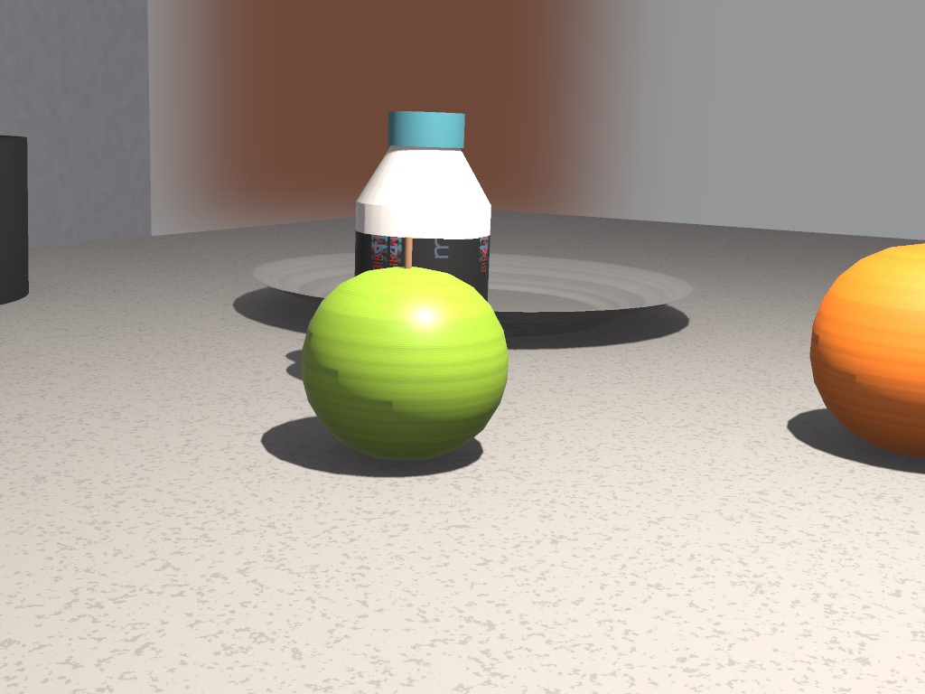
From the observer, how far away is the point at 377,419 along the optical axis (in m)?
0.339

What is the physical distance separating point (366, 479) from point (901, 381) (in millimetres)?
177

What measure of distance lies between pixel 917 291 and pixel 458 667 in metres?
0.219

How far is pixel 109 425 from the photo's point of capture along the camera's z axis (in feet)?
1.301

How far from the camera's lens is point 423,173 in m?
0.416

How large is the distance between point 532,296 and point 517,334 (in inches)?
5.05

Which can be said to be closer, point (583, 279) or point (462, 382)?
point (462, 382)

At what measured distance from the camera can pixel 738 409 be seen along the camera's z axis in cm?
45.4

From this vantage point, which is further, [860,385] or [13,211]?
[13,211]

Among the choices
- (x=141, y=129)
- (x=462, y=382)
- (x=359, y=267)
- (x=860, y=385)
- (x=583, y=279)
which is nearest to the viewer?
(x=462, y=382)

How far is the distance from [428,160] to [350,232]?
2.471ft

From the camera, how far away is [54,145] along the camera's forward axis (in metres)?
5.298

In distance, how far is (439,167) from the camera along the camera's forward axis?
1.371 ft

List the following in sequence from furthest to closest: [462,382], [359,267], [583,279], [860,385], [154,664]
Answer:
1. [583,279]
2. [359,267]
3. [860,385]
4. [462,382]
5. [154,664]

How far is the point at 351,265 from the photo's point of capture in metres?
0.751

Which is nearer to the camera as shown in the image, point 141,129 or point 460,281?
point 460,281

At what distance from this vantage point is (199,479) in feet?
1.115

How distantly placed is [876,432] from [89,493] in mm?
257

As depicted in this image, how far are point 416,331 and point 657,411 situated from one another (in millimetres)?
146

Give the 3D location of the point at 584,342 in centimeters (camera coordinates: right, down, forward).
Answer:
(6.5, -0.2, 58.8)

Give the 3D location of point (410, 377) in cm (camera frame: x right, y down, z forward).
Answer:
(-1.6, 0.9, 33.4)

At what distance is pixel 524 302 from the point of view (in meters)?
0.696

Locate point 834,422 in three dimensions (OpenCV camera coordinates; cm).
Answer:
(14.7, 3.0, 43.9)
